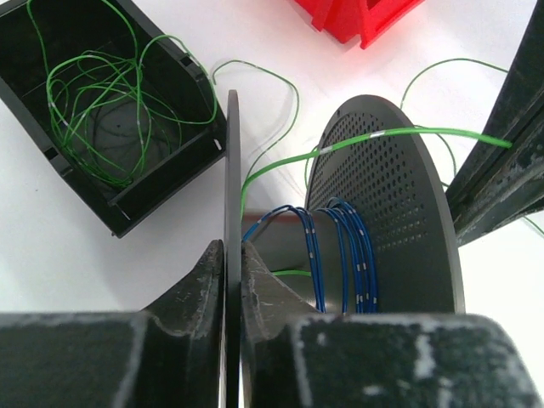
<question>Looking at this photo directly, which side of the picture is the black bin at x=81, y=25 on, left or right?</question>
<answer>Left.</answer>
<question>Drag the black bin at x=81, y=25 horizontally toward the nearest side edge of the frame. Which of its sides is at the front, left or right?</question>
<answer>Left.</answer>
